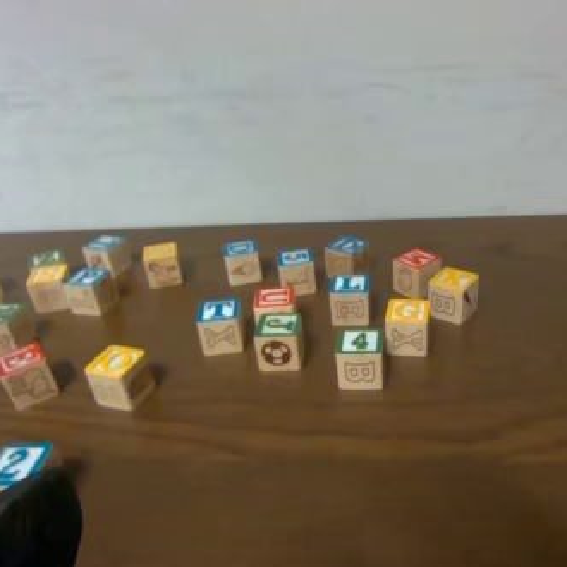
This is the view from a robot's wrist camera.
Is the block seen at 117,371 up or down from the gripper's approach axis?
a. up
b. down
b.
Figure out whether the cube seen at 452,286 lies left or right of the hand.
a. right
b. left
a.
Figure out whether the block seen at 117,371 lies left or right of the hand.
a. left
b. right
a.
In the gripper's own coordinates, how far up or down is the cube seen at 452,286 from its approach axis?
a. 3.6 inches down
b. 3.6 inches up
a.
